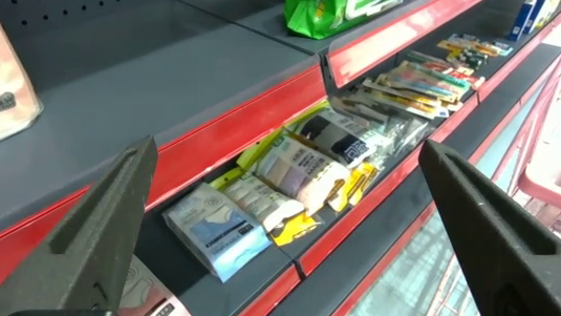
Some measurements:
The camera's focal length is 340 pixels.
Input: what depth is the grey top shelf board at (x=171, y=86) at
Output: 329 millimetres.
Input: From the camera, how far is the point at (x=303, y=239)?
Output: 695 millimetres.
Input: distance from the point at (x=421, y=250) to the grey top shelf board at (x=171, y=86)?
Output: 1171 millimetres.
Input: 100 millimetres: is the point at (x=20, y=227) farther than that from the camera? Write 1 for yes and 0 for no.
Output: 1
